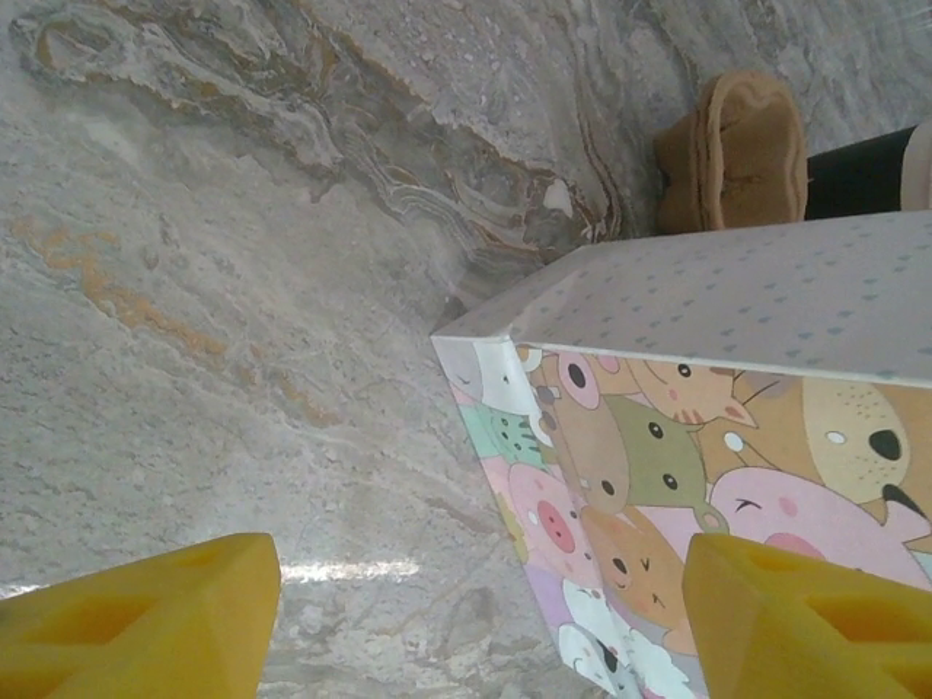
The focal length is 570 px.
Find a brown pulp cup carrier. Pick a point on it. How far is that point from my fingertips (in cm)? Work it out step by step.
Where the fingertips would meet: at (481, 565), depth: about 9.3 cm
Brown pulp cup carrier: at (717, 152), depth: about 29.6 cm
Forward = object depth - fingertip depth = 29.6 - 9.3 = 20.3 cm
Right of the fingertips: about 12.6 cm
Down from the fingertips: about -13.8 cm
Total distance = sqrt(forward^2 + right^2 + down^2) = sqrt(20.3^2 + 12.6^2 + (-13.8)^2) = 27.6 cm
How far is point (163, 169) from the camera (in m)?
0.192
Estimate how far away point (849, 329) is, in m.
0.143
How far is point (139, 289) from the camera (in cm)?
19.0
